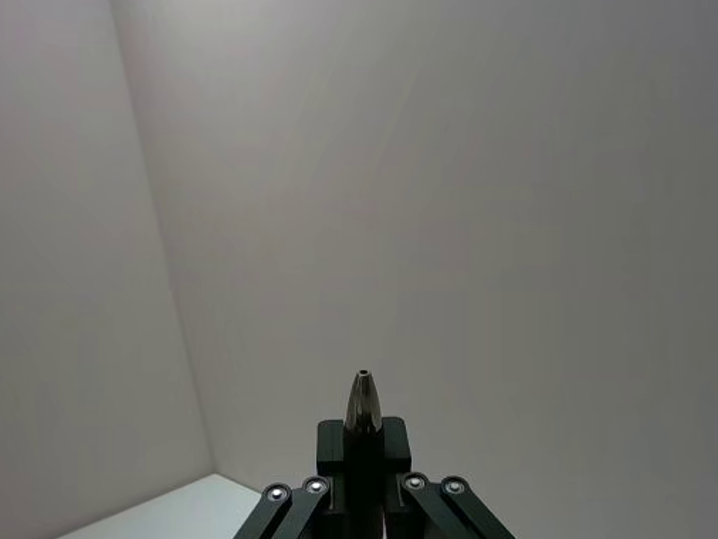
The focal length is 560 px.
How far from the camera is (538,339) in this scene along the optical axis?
394 mm

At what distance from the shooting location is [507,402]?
1.403 feet

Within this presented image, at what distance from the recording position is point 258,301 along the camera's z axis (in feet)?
2.331

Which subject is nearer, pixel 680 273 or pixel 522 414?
pixel 680 273

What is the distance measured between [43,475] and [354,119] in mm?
712

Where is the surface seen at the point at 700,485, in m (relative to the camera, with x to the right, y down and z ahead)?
(0.198, 0.126, 0.325)

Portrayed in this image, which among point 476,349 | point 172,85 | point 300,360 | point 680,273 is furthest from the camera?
point 172,85

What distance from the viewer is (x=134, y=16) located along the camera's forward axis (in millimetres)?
844

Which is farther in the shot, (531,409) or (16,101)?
(16,101)

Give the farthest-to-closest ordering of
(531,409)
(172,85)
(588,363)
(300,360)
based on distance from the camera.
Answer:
1. (172,85)
2. (300,360)
3. (531,409)
4. (588,363)

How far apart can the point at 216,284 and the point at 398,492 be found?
69.3 centimetres

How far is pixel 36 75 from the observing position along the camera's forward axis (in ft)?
2.709

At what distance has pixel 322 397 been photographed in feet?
2.089

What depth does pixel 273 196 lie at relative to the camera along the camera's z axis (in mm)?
632

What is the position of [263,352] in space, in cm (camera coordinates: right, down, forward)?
(-12.5, 10.9, 72.9)

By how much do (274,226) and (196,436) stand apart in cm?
49.7

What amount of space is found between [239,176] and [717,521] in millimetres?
568

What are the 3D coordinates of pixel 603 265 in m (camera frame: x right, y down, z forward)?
(0.150, -0.002, 0.345)

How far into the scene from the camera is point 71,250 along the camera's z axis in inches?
33.40

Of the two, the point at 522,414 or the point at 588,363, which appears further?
the point at 522,414

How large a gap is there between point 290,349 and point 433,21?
0.408 meters

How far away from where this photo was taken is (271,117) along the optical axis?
23.67 inches

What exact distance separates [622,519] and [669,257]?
0.595 ft
